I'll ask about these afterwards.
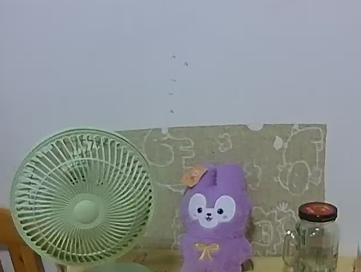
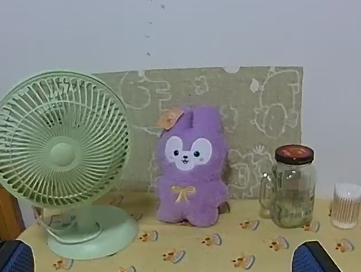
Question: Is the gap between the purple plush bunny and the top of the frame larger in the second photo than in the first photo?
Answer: no

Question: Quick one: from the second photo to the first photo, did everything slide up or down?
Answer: down

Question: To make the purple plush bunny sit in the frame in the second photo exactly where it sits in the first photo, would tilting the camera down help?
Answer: no

